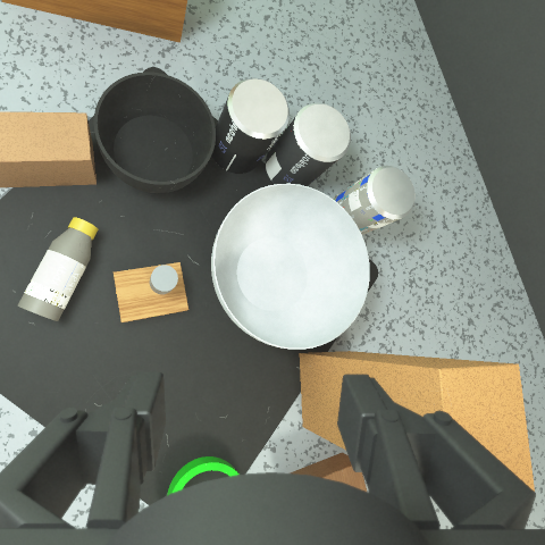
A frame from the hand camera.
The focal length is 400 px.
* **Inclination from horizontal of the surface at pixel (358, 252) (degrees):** 83°
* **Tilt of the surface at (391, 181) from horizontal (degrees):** 0°
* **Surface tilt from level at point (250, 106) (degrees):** 0°
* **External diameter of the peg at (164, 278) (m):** 0.03 meters
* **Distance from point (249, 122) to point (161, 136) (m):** 0.14 meters
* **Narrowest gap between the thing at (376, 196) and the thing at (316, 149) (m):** 0.04 meters
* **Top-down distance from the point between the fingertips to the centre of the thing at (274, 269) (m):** 0.17 meters
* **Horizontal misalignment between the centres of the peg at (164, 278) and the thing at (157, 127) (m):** 0.17 meters
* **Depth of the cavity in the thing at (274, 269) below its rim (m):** 0.08 meters
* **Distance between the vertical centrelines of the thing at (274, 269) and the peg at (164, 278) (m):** 0.15 meters
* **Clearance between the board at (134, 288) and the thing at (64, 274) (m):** 0.03 meters
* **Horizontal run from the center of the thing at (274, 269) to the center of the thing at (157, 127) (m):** 0.22 meters
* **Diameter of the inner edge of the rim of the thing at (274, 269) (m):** 0.19 meters
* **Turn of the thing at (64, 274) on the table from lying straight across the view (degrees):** 68°
